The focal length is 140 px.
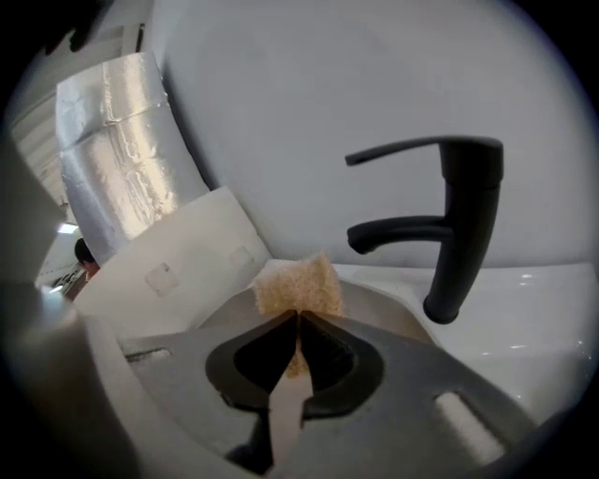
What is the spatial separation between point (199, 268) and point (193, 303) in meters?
0.08

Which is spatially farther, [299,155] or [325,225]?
[325,225]

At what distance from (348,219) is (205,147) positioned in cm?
41.5

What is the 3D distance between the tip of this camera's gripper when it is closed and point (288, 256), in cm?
29.1

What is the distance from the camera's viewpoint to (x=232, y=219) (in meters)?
0.35

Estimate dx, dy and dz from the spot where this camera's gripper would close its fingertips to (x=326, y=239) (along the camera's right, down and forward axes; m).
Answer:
(0.061, -0.052, 0.184)

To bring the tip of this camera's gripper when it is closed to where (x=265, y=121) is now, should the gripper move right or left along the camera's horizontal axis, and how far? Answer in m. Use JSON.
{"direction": "left", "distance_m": 0.054}

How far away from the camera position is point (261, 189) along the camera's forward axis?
30.4 centimetres

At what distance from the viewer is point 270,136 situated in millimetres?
214

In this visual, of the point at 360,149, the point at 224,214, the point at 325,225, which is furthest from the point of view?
the point at 224,214

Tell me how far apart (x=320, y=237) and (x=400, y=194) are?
0.559ft

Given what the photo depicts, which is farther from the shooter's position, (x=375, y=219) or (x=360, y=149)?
(x=375, y=219)

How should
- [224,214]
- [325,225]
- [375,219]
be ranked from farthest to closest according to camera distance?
1. [224,214]
2. [325,225]
3. [375,219]

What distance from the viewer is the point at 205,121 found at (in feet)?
0.84

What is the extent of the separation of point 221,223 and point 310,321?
32.6 centimetres

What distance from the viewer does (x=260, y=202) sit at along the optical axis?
0.33 metres

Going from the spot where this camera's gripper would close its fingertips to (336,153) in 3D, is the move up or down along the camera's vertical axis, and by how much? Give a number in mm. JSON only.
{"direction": "up", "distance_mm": 176}

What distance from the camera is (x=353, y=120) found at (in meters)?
0.14

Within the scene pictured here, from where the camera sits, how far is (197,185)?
1.110 feet

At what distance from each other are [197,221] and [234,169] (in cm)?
15.2

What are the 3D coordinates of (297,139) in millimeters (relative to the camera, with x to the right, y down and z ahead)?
(-5, -158, 197)

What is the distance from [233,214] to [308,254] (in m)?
0.22

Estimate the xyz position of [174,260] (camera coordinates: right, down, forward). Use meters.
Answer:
(-0.269, 0.045, 0.243)

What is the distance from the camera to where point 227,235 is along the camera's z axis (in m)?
0.34

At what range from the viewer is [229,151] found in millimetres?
279

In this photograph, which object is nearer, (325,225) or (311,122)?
(311,122)

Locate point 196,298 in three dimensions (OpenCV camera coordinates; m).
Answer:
(-0.238, 0.136, 0.267)
